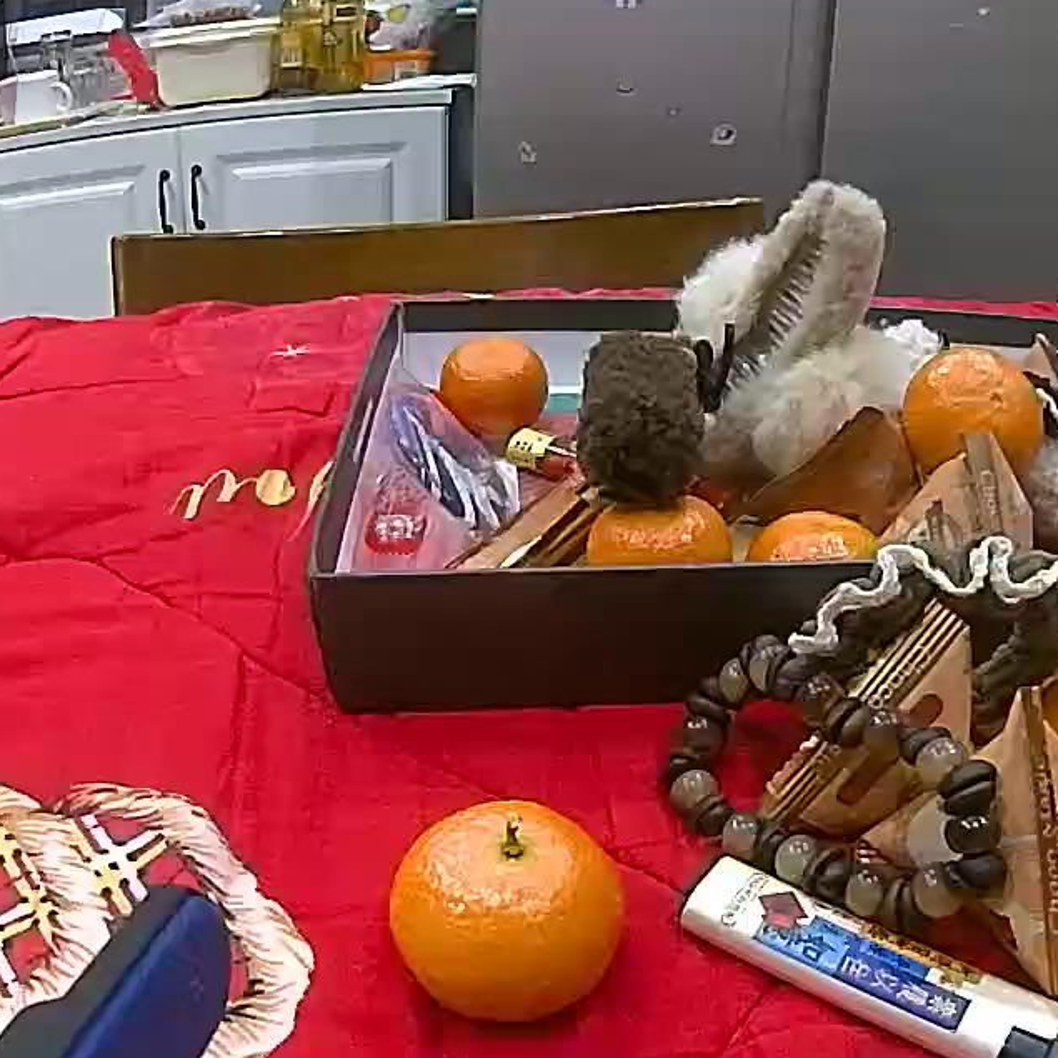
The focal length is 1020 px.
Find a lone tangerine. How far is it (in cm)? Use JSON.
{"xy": [509, 912], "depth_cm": 16.4}
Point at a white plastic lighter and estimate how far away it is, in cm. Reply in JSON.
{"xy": [875, 967], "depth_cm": 18.0}
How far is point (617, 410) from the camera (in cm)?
25.7
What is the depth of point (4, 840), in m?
0.191
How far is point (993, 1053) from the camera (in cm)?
16.4
